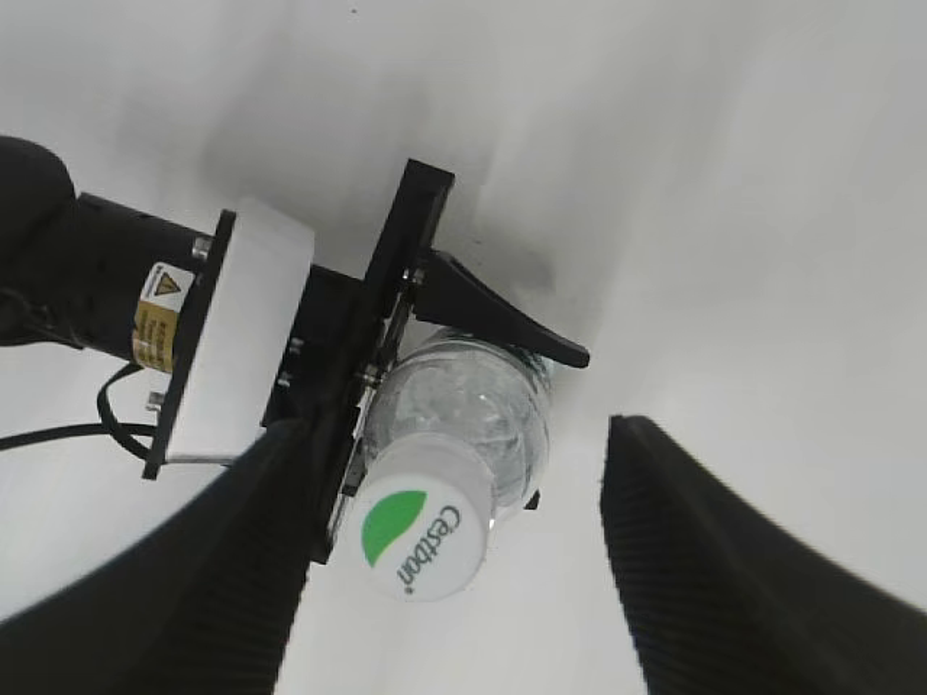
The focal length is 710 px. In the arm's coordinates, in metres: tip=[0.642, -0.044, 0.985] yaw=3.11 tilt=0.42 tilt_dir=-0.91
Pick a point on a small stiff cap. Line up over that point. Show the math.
Small stiff cap: at (416, 542)
Spot straight below the gripper: (558, 350)
Gap right in the image ~ -0.014 m
Gap up in the image ~ -0.022 m
Image right, in the arm's axes = (cos(yaw), sin(yaw)) = (cos(3.11), sin(3.11)) = (-1.000, 0.032)
Image up, in the arm's axes = (-sin(yaw), cos(yaw)) = (-0.032, -1.000)
Move = gap right * image right + gap up * image up = -0.014 * (-1.000, 0.032) + (-0.022) * (-0.032, -1.000) = (0.015, 0.022) m
Goal = tip + move = (0.642, -0.044) + (0.015, 0.022) = (0.657, -0.022) m
Distance to move = sqrt(0.015**2 + 0.022**2) = 0.027 m
Lined up before the move (within 0.02 m)? 0.027 >= 0.02, so no
